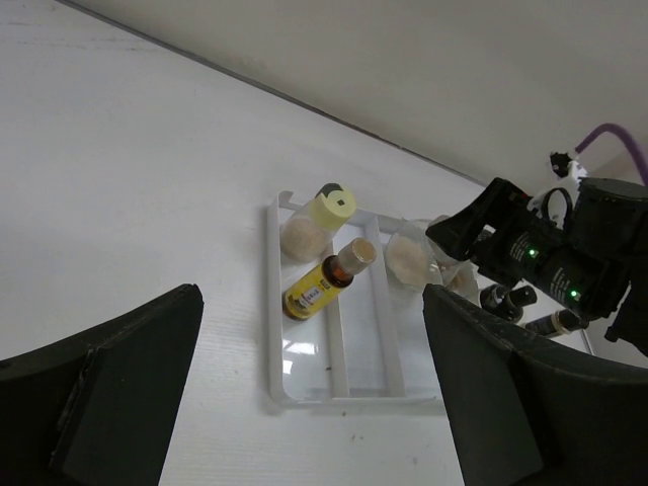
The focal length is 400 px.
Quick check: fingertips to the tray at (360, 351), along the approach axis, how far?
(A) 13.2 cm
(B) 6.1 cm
A
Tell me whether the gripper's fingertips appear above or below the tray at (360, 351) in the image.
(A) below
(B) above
B
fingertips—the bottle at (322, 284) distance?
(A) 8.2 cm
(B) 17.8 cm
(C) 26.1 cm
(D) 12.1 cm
C
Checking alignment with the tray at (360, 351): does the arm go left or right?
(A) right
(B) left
A
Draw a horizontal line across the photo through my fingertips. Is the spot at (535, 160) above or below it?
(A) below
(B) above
B
